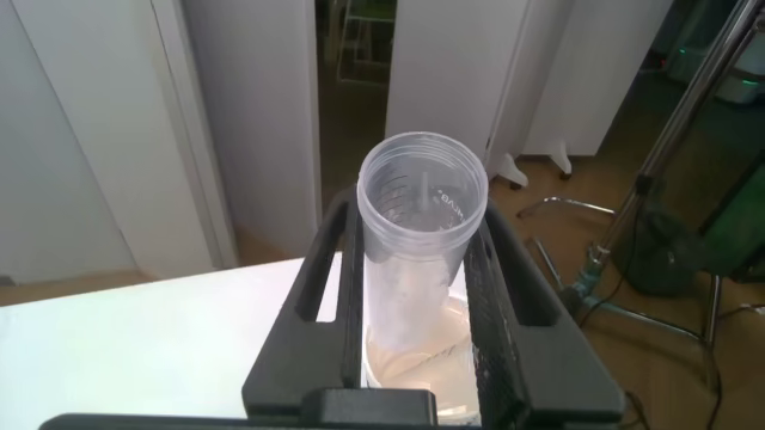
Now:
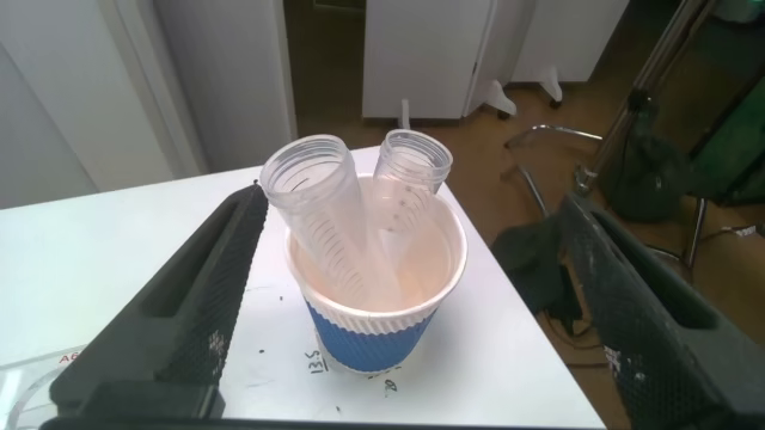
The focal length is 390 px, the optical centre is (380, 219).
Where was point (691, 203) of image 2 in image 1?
[706, 279]
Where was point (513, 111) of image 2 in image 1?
[524, 183]
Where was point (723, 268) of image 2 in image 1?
[746, 347]
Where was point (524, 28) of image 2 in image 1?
[533, 106]
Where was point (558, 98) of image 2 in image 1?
[568, 171]
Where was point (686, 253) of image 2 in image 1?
[706, 332]
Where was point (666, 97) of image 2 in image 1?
[673, 171]
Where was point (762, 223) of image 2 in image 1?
out of view
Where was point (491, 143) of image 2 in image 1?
[504, 213]
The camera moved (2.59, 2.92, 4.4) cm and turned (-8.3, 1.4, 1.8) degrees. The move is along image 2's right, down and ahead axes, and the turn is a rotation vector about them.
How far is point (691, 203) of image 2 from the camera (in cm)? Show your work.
Match in image 1: (706, 279)
Lens distortion: small
Corrected for the turn = (706, 279) rotated by (8.3, -1.4, -1.8) degrees = (688, 212)
Parallax in y = 212 - 203 = 9 px, too small to triangulate
Depth by eye ≈ 136.9 cm
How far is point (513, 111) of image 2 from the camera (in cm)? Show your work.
Match in image 1: (524, 183)
Lens distortion: small
Corrected for the turn = (524, 183) rotated by (8.3, -1.4, -1.8) degrees = (515, 121)
Parallax in y = 121 - 111 = 10 px
Pixels from centre = 121 - 219 = -98 px
Depth = (focal length · move down - pixels from centre · move ahead) / parallax = (390 · 2.92 - (-98) · 4.4) / 10 = (1138.8 - (-431.2)) / 10 = 1570 / 10 = 157.0 cm
